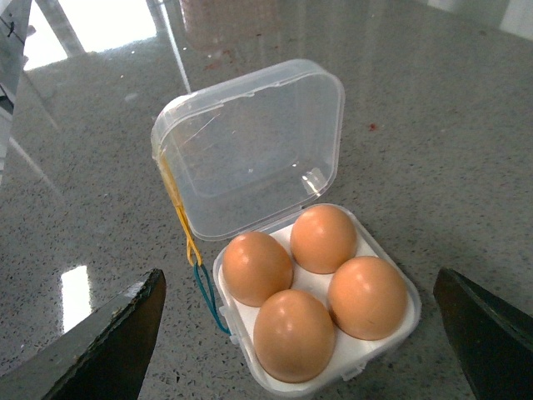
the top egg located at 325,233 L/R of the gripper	Right.
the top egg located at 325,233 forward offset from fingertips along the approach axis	3.4 inches.
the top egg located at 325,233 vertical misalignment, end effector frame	1.7 inches down.
